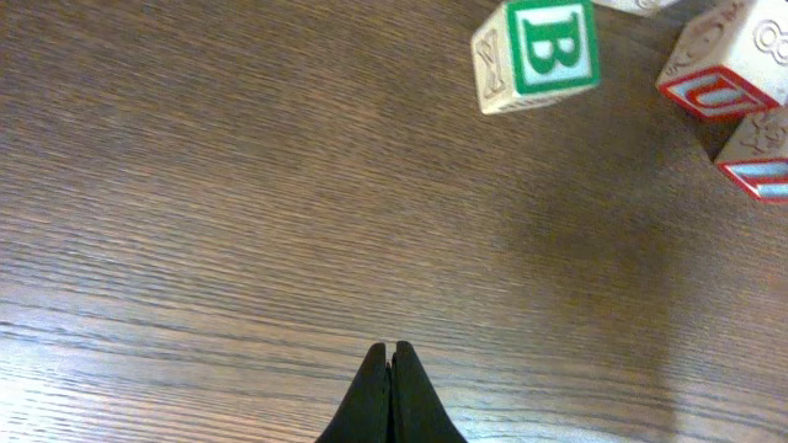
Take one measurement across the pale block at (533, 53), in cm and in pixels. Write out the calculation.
True size: about 4.2 cm
Endpoints: (473, 61), (596, 46)
Size in pixels = sqrt((596 - 473)^2 + (61 - 46)^2) = 124 px
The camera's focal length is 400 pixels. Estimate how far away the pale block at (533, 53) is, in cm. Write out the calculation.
Distance from the camera = focal length * true size / size in pixels = 400 * 4.2 / 124 = 13.5 cm
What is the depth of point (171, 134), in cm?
14.1
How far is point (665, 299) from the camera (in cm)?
17.3
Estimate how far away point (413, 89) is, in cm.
15.2
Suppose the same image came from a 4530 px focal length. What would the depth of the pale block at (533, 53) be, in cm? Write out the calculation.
Distance from the camera = focal length * true size / size in pixels = 4530 * 4.2 / 124 = 153.4 cm
